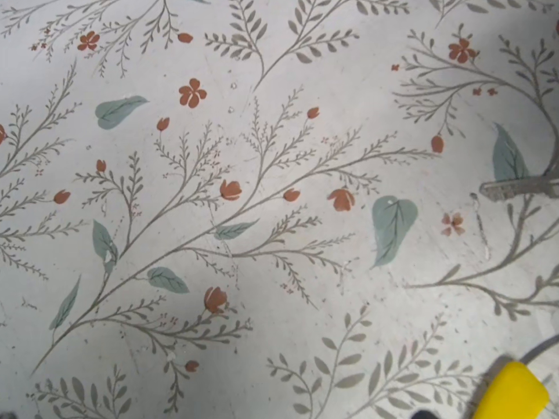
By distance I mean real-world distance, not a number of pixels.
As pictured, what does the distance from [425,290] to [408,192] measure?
0.142 feet

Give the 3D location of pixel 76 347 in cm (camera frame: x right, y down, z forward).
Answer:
(-10.2, 6.5, 18.3)

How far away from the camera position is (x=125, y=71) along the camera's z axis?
0.226m

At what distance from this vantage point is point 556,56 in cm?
21.8

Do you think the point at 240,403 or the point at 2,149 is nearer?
the point at 240,403

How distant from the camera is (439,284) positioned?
0.189m

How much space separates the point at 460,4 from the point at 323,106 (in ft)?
0.294

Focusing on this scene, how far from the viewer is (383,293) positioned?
18.9 cm

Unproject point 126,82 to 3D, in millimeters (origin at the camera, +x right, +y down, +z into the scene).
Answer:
(-93, -72, 224)

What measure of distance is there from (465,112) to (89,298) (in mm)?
209

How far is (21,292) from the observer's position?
191mm

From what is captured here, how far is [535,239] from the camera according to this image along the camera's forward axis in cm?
19.4

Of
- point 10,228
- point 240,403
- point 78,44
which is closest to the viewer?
point 240,403

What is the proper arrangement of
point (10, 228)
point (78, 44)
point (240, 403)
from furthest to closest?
point (78, 44) → point (10, 228) → point (240, 403)

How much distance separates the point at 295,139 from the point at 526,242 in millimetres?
112

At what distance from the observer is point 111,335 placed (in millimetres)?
184

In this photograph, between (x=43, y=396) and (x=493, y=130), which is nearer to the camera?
(x=43, y=396)

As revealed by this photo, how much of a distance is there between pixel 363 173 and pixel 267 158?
4.8 centimetres

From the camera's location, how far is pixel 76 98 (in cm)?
22.2

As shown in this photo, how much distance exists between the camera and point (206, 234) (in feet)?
0.648

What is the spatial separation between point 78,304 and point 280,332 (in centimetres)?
10.4

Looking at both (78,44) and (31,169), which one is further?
(78,44)

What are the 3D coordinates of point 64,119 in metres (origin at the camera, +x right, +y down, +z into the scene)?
(-0.130, -0.051, 0.218)
